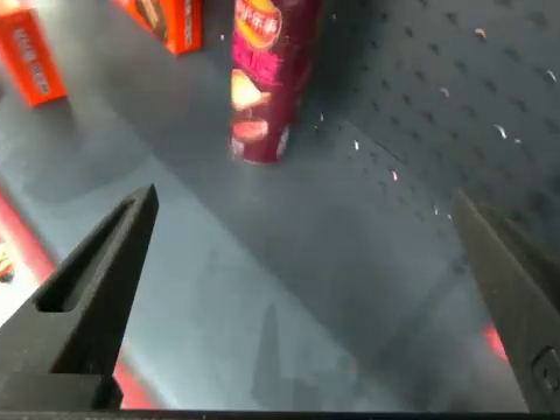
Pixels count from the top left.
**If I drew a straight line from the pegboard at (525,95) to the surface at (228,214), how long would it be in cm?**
26.8

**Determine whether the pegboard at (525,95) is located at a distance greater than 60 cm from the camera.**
no

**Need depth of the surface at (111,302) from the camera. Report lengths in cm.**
8.7

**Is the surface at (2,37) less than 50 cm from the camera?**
yes

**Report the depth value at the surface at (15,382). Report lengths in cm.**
6.0

